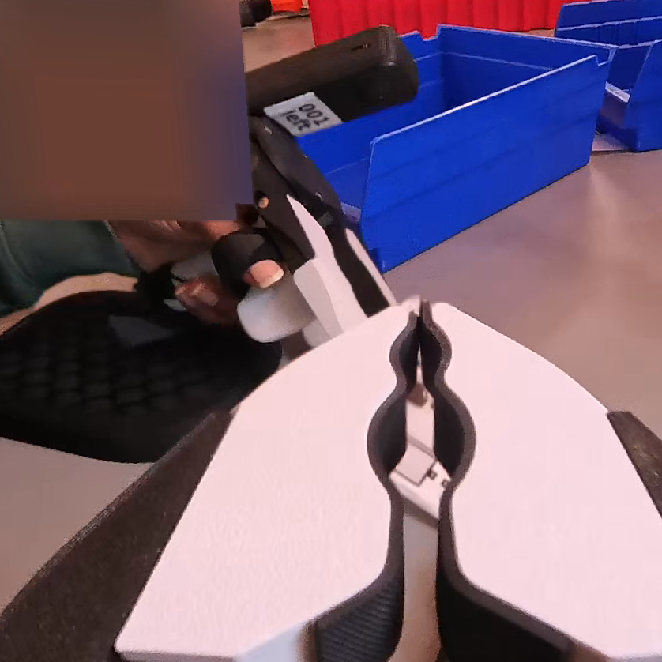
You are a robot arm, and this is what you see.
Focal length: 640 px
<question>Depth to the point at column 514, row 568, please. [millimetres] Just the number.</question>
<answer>69</answer>
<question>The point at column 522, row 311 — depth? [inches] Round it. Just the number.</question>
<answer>16</answer>
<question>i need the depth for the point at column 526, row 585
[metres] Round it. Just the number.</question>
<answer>0.07</answer>
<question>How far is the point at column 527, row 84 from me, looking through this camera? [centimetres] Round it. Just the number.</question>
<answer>46</answer>
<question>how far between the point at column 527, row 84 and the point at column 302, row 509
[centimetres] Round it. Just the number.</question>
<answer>46</answer>
